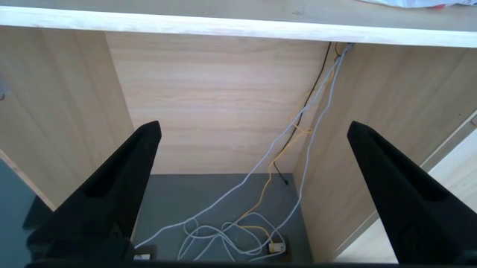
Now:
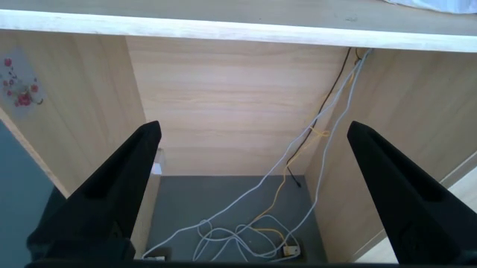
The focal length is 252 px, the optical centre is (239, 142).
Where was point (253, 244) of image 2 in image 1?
[239, 241]
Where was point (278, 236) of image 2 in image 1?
[263, 233]
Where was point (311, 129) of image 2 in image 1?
[296, 126]
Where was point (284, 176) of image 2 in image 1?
[270, 173]
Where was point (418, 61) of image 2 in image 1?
[391, 57]
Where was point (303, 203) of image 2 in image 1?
[290, 200]
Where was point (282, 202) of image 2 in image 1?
[269, 199]
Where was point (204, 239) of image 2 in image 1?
[190, 236]
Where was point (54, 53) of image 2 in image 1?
[20, 49]
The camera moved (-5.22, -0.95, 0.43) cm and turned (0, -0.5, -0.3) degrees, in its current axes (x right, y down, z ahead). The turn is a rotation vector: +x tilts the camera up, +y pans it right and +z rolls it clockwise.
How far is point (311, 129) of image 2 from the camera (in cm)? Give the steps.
Match in image 1: (296, 126)
Lens distortion: small
With the camera's turn undone = (296, 126) rotated by (0, 0.5, 0.3) degrees = (298, 126)
Shift in x = 298 - 311 = -13 px
Pixels from centre = 298 - 239 = 59 px
Depth = (focal length * move right - pixels from centre * move ahead) / shift = (252 * (-5.22) - 59 * 0.43) / (-13) = (-1315.44 - 25.37) / (-13) = -1340.81 / (-13) = 103.1 cm
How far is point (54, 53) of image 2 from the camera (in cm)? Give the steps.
Match in image 1: (20, 49)
Lens distortion: small
With the camera's turn undone = (20, 49) rotated by (0, 0.5, 0.3) degrees = (24, 49)
Shift in x = 24 - 54 = -30 px
Pixels from centre = 24 - 239 = -215 px
Depth = (focal length * move right - pixels from centre * move ahead) / shift = (252 * (-5.22) - (-215) * 0.43) / (-30) = (-1315.44 - (-92.45)) / (-30) = -1222.99 / (-30) = 40.8 cm
